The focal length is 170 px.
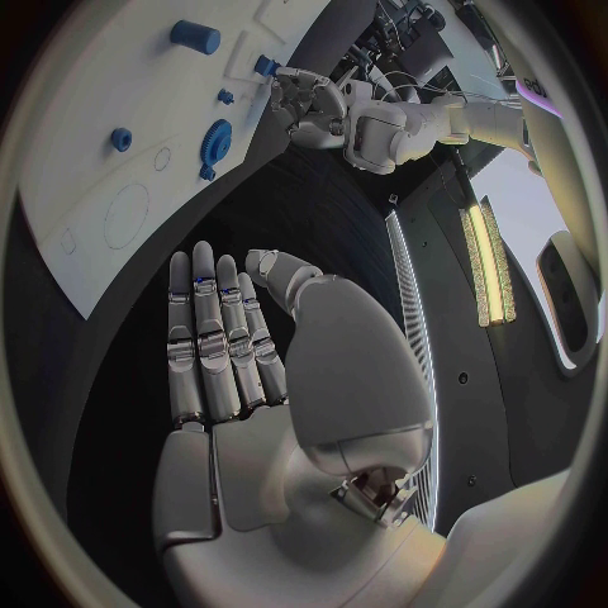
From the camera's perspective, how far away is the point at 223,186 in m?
0.351

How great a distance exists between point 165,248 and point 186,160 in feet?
0.468

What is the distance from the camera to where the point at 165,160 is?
0.424 feet

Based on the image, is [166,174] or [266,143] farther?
[266,143]

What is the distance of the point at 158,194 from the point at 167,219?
7.6cm

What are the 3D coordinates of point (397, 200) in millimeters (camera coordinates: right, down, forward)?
(1768, -1500, 2591)

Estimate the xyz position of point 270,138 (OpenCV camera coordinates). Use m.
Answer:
(-0.089, -0.400, 0.420)

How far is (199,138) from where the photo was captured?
160 millimetres

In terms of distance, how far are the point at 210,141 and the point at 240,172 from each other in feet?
0.811

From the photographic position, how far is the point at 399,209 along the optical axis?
8.584ft

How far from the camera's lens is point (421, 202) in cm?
219.3

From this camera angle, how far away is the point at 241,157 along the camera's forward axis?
0.318 metres

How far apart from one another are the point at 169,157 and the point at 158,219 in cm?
7.6

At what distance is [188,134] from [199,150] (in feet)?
0.134

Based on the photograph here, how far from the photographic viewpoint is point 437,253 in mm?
1707

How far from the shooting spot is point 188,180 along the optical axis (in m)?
0.193

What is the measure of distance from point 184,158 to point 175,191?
4.2cm

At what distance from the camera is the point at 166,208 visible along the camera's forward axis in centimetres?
18.1

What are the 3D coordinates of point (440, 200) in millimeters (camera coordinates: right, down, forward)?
(2082, -1225, 1843)
